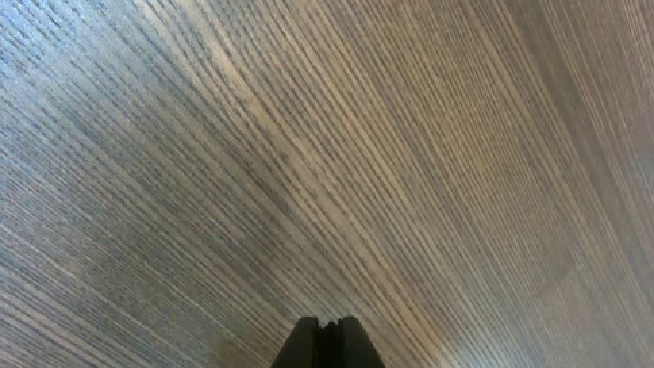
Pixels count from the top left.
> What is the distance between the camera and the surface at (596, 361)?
26.7 centimetres
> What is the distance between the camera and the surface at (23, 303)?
13.2 centimetres
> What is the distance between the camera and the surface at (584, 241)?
23.5 centimetres
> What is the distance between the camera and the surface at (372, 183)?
17.2 centimetres
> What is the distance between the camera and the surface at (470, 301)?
20.9 centimetres
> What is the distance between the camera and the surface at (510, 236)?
21.0 centimetres
